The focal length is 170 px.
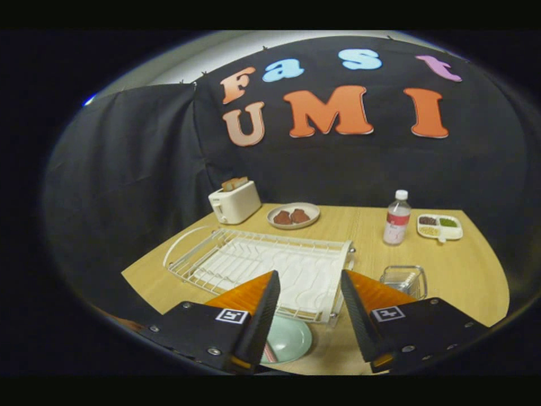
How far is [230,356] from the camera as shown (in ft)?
0.151

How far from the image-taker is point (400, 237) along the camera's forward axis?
13.39 inches

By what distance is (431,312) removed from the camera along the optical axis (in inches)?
1.66

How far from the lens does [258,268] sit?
42.7 cm

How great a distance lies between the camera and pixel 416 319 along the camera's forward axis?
0.141 feet

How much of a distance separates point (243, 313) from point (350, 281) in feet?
0.258

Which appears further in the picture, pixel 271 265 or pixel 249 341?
pixel 271 265

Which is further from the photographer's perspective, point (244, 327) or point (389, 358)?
point (244, 327)

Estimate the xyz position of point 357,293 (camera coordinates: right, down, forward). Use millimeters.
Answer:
(54, 57, 85)

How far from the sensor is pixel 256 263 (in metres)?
0.445

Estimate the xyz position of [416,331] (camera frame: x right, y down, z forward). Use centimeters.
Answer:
(6.3, 5.5, 3.6)

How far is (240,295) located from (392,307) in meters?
0.095

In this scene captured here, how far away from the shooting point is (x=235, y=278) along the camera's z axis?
410 millimetres

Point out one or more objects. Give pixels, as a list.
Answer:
- worktop (462, 270)

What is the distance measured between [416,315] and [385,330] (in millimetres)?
22

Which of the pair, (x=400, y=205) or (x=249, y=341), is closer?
(x=249, y=341)

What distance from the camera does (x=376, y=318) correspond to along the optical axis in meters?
0.055

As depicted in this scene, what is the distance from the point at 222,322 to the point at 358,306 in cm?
7.6
